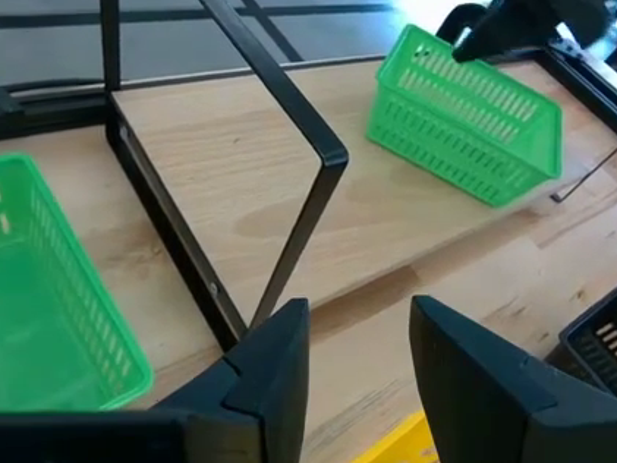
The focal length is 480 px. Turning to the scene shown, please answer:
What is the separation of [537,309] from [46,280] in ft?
1.224

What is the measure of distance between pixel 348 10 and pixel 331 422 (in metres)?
2.486

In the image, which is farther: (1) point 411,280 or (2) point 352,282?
(1) point 411,280

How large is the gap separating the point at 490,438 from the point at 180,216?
249 mm

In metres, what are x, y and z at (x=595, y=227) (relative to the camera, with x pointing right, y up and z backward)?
(0.309, 0.004, -0.503)

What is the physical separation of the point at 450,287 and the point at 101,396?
0.871 ft

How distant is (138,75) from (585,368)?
1693 mm

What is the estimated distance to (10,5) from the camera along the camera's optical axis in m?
1.688

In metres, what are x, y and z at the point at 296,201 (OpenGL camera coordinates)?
(-0.008, 0.020, -0.326)

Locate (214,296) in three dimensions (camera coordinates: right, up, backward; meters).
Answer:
(-0.054, -0.038, -0.277)

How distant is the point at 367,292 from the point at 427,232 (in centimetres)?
6.3

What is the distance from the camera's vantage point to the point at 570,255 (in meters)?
0.461

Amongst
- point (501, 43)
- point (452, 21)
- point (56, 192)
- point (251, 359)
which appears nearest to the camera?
point (251, 359)

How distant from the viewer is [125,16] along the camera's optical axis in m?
1.845

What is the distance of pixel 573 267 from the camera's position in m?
0.451

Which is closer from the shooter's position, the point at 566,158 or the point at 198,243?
the point at 198,243

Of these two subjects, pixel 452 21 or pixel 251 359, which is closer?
pixel 251 359

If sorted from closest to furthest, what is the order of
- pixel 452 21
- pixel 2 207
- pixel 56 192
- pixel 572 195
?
pixel 2 207, pixel 56 192, pixel 572 195, pixel 452 21

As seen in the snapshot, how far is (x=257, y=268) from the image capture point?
11.20 inches

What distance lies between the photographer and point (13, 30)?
1.618m

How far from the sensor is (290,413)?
7.6cm

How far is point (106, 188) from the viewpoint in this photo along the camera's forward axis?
0.339 meters

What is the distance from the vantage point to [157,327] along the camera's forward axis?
0.291m
